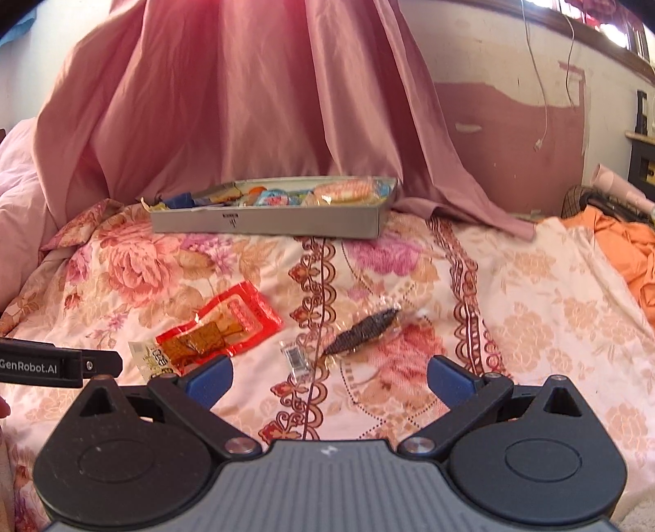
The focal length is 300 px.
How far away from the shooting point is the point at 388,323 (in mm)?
289

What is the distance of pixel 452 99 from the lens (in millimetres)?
564

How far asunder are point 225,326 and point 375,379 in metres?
0.167

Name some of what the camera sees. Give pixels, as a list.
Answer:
- clear-wrapped dark snack (364, 330)

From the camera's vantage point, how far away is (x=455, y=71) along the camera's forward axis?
1.725 ft

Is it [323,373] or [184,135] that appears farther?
[184,135]

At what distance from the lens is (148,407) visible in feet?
0.245

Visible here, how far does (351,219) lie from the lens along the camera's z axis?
1.054ft

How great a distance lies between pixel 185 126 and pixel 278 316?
58.6 cm

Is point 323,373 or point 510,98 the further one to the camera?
point 510,98

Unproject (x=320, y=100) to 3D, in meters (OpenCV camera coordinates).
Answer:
(-0.017, -0.340, 0.485)

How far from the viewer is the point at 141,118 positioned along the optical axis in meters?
0.457

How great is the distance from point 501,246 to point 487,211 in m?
0.108

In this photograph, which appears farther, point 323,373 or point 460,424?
point 323,373

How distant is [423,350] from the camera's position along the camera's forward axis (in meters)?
0.281

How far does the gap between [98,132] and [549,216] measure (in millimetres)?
1092

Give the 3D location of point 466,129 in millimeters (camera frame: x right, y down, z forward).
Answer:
(322, -365, 594)

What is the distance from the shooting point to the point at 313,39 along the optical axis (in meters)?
0.408
